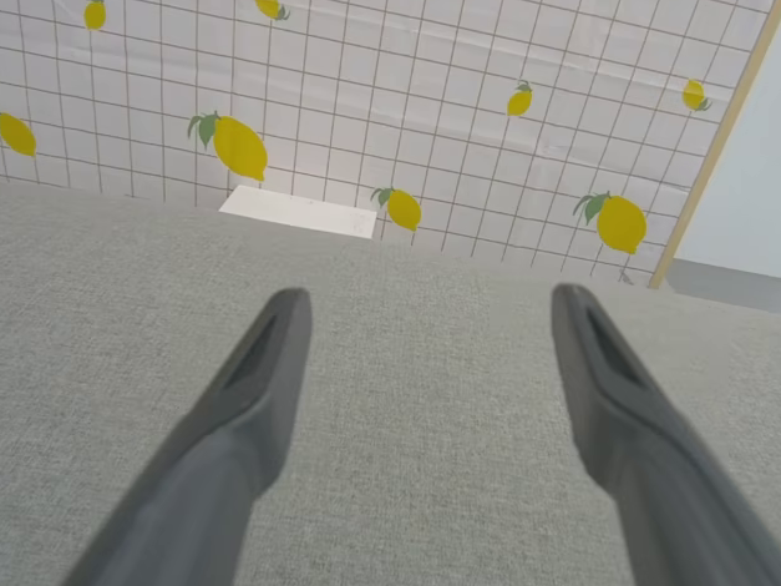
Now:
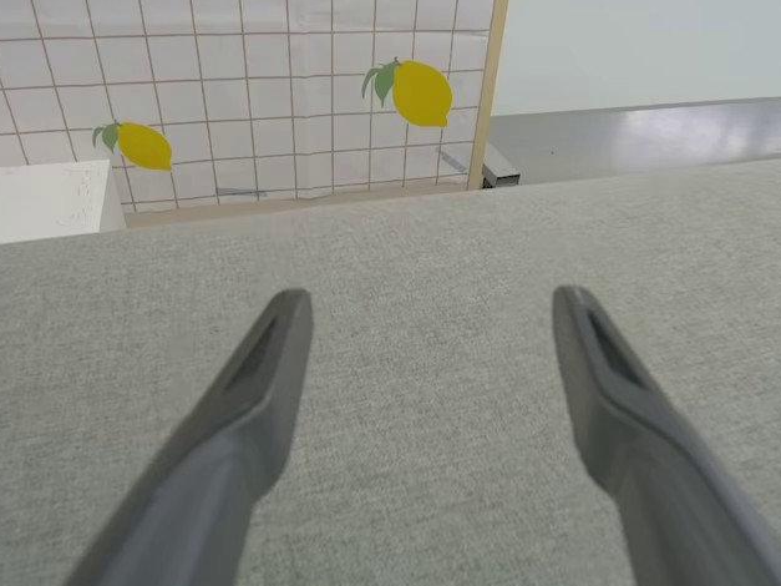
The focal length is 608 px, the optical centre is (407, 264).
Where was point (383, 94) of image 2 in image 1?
[589, 216]
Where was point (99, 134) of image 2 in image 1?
[377, 192]
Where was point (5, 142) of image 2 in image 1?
[314, 182]
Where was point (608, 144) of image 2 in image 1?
[778, 311]
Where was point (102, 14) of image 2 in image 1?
[412, 114]
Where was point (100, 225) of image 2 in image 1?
hidden
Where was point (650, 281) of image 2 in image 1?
[772, 363]
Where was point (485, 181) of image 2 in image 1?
hidden
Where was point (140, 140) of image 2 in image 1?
[402, 204]
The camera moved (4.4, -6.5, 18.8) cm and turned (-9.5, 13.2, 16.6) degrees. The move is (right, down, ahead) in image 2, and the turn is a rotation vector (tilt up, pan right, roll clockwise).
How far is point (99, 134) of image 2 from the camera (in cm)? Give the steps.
Match in image 1: (377, 192)
Lens distortion: small
Without the rotation = (377, 192) rotated by (9.5, -13.2, -16.6) degrees = (194, 116)
Shift in x = 194 - 99 = 95 px
Pixels from centre = 194 - 407 = -213 px
Depth = (focal length * move right - pixels from centre * move ahead) / shift = (608 * 4.4 - (-213) * 18.8) / 95 = (2675.2 - (-4004.4)) / 95 = 6679.6 / 95 = 70.3 cm
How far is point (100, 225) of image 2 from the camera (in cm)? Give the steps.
Match in image 1: hidden, so can't triangulate
Depth by eye: about 60.5 cm
